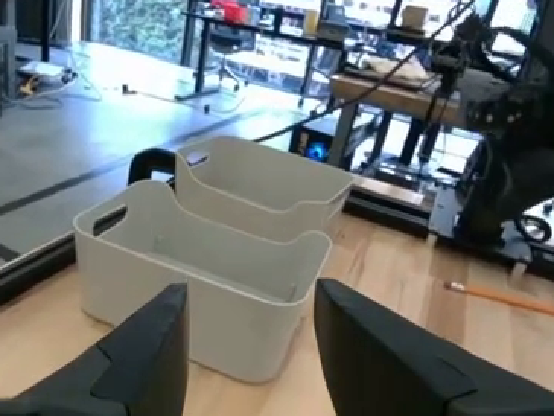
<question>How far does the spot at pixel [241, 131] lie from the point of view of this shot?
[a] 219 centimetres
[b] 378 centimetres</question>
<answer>[b] 378 centimetres</answer>
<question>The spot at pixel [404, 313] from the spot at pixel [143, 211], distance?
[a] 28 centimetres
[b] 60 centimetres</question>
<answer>[a] 28 centimetres</answer>
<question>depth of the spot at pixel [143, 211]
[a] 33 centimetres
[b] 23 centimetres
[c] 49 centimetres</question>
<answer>[c] 49 centimetres</answer>
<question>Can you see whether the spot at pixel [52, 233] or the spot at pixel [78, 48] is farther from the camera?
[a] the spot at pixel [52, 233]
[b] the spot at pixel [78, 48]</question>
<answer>[b] the spot at pixel [78, 48]</answer>
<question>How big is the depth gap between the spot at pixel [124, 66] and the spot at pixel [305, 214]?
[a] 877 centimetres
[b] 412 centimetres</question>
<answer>[b] 412 centimetres</answer>
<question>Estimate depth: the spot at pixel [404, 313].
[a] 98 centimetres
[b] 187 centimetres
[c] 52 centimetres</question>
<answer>[c] 52 centimetres</answer>
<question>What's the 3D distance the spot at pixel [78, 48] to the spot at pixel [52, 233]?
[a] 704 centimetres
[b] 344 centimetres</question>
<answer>[b] 344 centimetres</answer>
